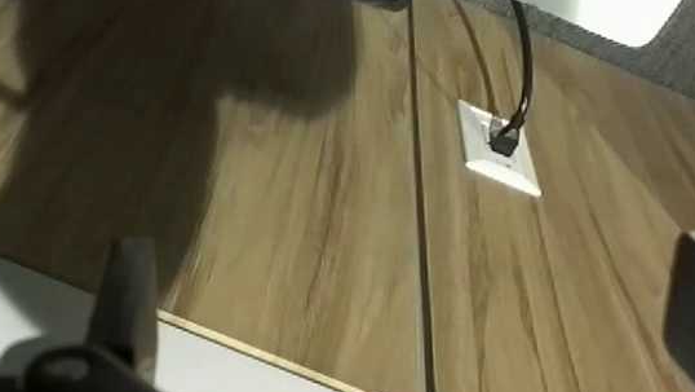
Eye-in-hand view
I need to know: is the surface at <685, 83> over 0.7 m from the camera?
yes
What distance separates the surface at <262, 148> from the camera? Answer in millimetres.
Around 872 mm.
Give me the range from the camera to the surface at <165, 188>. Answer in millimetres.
It's 759 mm away.
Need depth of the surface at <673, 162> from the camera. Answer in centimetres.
Roughly 119.8 cm from the viewpoint.
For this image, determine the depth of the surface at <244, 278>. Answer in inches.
28.0 in, roughly.
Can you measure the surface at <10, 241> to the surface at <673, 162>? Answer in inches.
roughly 33.2 in
